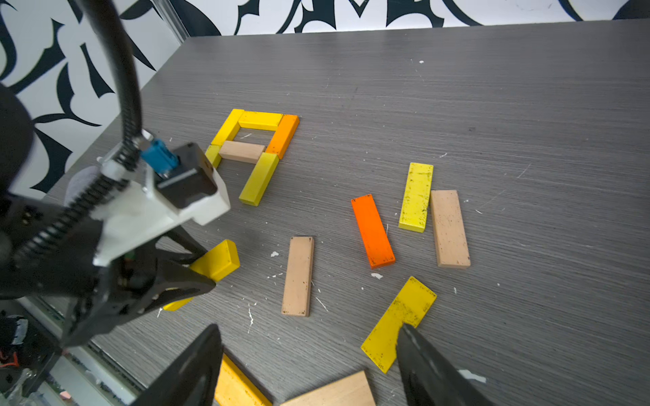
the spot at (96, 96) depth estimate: 62.9 centimeters
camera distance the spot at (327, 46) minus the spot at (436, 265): 25.2 centimeters
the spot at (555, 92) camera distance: 31.9 centimeters
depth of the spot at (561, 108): 30.5 centimeters
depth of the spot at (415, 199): 28.1 centimeters
